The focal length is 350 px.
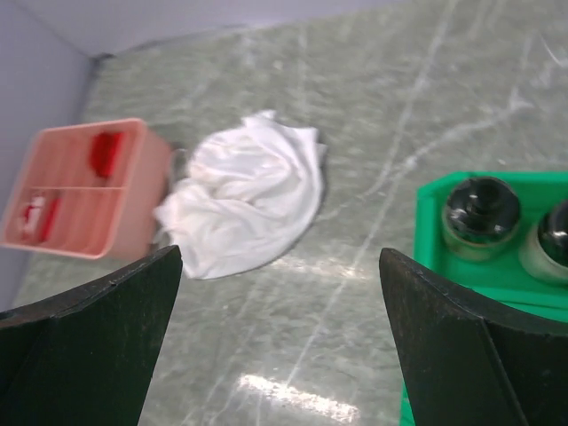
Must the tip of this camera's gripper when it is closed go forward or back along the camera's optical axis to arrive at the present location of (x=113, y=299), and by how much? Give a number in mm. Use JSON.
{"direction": "back", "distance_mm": 54}

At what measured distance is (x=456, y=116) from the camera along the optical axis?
0.442 metres

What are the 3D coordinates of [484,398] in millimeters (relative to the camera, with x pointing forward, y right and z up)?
(68, 38, -37)

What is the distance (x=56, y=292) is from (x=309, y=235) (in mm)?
519

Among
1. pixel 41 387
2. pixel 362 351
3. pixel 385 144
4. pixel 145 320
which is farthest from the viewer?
pixel 385 144

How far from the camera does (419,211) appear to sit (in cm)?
39.1

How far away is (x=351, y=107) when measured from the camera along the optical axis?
50.9 centimetres

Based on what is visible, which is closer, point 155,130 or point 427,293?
point 427,293

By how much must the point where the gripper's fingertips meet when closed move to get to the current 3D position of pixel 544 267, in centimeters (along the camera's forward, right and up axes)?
(16.2, 23.4, -3.2)

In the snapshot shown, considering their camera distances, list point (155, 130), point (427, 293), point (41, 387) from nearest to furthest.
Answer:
point (41, 387)
point (427, 293)
point (155, 130)

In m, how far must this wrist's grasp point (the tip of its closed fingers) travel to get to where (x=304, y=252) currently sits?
0.326

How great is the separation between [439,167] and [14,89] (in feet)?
2.764

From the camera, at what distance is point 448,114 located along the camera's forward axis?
447 millimetres

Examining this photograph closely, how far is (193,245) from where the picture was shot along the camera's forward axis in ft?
1.747

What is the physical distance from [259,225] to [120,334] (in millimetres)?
401

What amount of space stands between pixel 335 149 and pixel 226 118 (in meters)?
0.218

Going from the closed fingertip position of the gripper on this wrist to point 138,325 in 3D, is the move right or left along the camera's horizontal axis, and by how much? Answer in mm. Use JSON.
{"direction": "left", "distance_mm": 43}

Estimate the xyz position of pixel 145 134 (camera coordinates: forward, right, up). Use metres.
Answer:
(0.562, -0.235, 0.124)

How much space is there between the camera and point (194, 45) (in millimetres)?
704

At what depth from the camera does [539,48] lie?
42.5 centimetres

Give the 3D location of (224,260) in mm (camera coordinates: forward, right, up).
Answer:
(510, -96, -72)

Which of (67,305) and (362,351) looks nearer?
(67,305)

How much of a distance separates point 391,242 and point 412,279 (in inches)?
13.14

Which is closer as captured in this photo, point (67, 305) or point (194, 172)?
point (67, 305)

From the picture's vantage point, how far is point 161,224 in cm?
58.1

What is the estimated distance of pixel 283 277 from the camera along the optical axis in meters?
0.474

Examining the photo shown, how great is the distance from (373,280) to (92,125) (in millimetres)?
549
